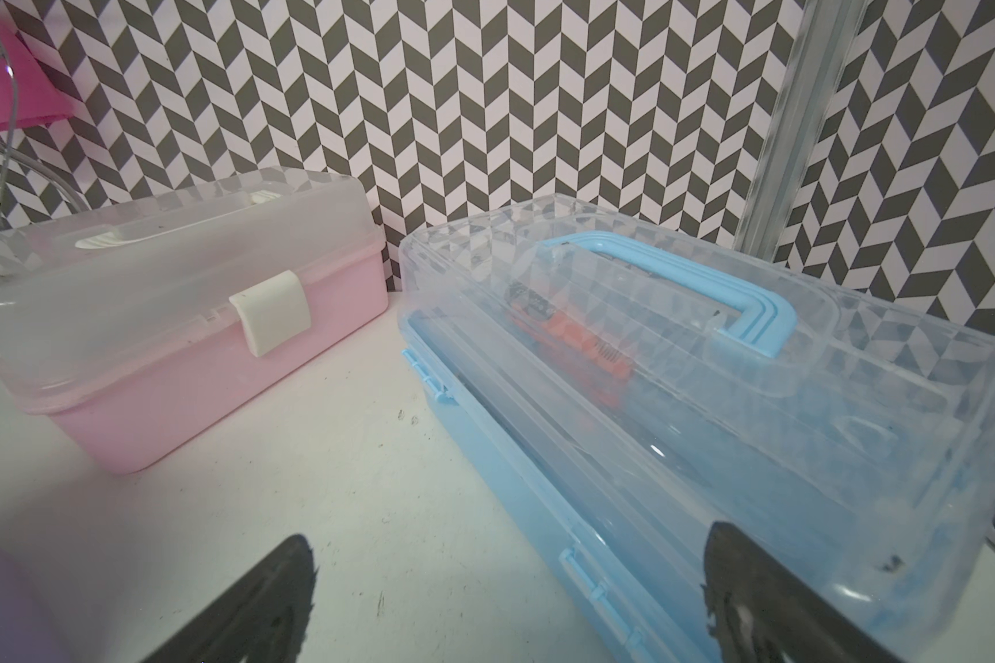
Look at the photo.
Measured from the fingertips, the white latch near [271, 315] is 281 millimetres away.
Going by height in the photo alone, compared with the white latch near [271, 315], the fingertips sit lower.
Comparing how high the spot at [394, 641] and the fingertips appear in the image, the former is lower.
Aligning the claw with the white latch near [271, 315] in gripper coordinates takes 166 millimetres to the left and 46 millimetres down.
